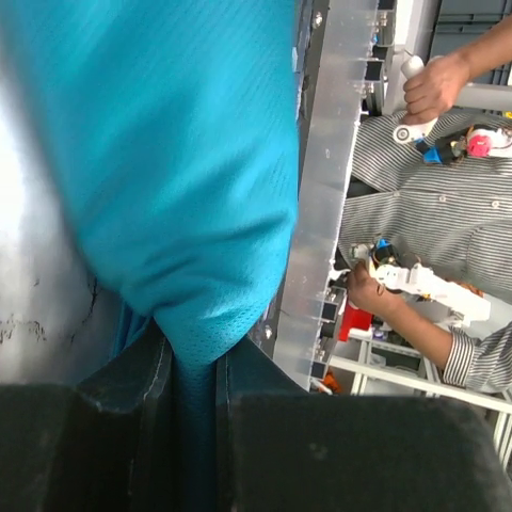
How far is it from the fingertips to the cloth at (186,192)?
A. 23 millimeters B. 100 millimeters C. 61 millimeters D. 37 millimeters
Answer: C. 61 millimeters
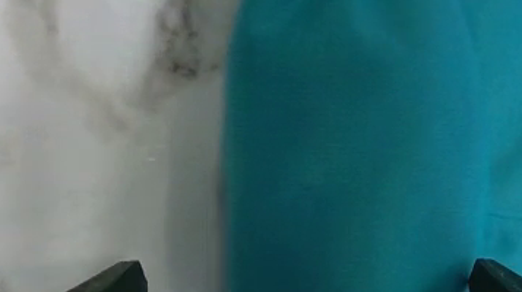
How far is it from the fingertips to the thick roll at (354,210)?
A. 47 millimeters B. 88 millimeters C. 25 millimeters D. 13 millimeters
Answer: C. 25 millimeters
